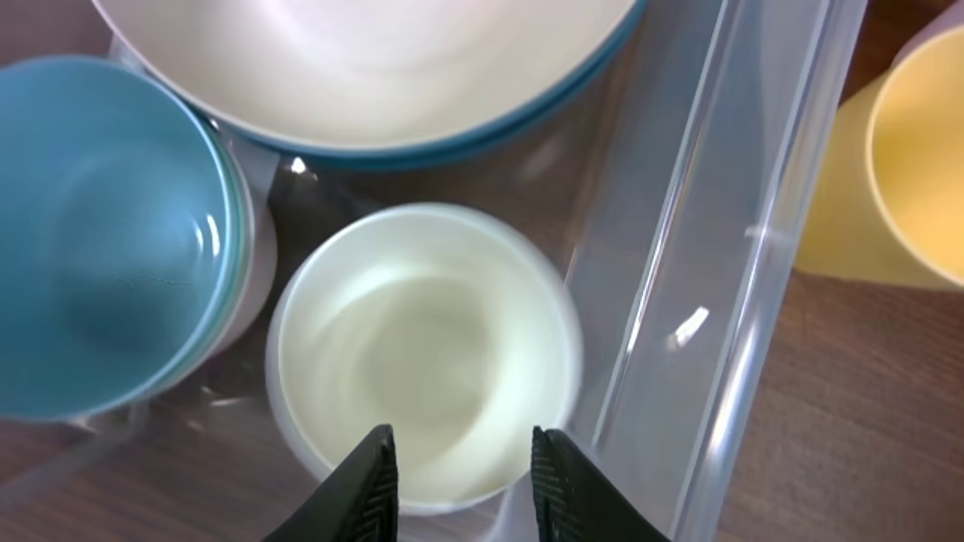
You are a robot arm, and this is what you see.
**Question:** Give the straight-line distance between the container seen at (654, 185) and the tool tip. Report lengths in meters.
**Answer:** 0.17 meters.

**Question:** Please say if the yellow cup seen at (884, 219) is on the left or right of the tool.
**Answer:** Right.

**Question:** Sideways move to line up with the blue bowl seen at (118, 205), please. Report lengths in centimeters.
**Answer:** 15 centimeters to the left.

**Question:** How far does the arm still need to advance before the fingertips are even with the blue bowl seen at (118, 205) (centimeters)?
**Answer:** 12 centimeters.

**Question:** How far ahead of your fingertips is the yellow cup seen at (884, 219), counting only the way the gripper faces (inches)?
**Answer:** 2 inches.

